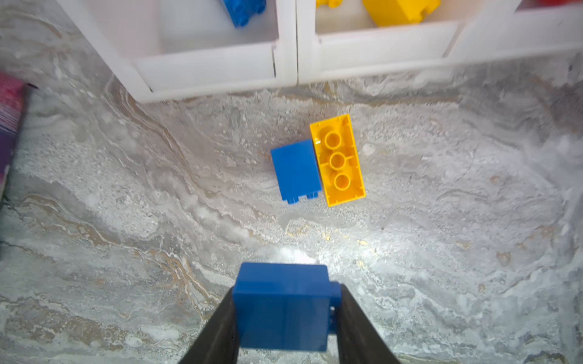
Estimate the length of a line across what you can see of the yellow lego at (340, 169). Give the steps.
Real size ~ 6.4 cm
Endpoints: (329, 119), (347, 201)
Apparent size = sqrt((347 - 329)**2 + (201 - 119)**2) = 84 px
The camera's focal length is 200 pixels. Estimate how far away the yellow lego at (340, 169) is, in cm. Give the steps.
Distance = focal length * real size / apparent size = 200 * 6.4 / 84 = 15.2 cm
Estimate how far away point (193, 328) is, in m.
0.204
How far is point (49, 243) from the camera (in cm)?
19.3
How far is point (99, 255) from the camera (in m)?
0.195
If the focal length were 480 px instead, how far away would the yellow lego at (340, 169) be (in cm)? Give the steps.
Distance = focal length * real size / apparent size = 480 * 6.4 / 84 = 36.6 cm
